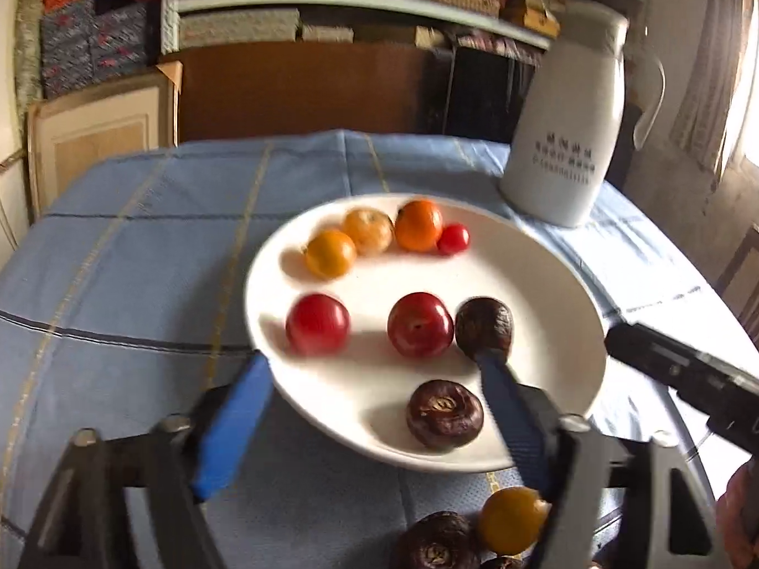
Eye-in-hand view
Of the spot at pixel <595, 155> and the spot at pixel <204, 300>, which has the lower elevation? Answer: the spot at pixel <204, 300>
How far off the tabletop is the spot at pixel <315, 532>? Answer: 0.0 inches
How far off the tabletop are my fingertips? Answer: 2.8 inches
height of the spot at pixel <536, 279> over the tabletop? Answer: 0.6 inches
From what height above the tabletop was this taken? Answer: 7.1 inches
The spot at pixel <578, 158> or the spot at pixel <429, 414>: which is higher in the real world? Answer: the spot at pixel <578, 158>
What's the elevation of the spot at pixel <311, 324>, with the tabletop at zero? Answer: 1.6 inches
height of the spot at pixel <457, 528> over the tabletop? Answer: 0.9 inches
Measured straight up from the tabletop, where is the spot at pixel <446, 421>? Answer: 1.2 inches
